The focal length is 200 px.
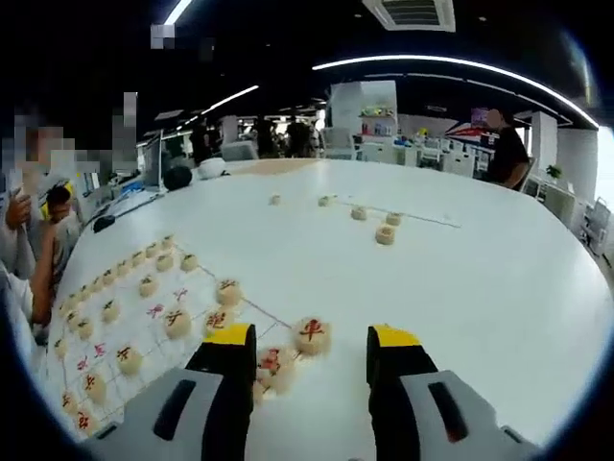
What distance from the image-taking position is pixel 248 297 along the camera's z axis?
0.588 feet

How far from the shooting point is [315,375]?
109 millimetres

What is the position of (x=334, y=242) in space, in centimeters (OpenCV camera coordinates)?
(3.1, 1.2, 26.2)

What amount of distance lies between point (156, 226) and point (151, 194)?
0.45 metres

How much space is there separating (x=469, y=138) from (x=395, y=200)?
17.472ft

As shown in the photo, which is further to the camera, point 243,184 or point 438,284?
point 243,184

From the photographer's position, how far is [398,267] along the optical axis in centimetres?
20.3

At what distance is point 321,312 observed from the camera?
6.29 inches

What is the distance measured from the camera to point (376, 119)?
10.668 feet

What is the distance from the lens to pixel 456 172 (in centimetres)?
216.0

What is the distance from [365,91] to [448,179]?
3844 mm

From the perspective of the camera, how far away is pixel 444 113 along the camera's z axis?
11.600 ft

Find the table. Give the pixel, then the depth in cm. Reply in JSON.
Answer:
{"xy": [460, 288], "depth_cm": 15.9}

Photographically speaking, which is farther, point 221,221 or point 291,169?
point 291,169

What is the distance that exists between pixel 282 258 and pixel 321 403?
0.546 feet

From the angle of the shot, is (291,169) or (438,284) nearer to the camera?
(438,284)

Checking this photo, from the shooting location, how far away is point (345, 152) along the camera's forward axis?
256.3 cm

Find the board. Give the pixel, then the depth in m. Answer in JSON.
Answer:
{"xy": [153, 311], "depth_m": 0.152}

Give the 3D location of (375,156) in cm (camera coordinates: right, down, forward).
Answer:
(100.0, -117.8, 284.4)
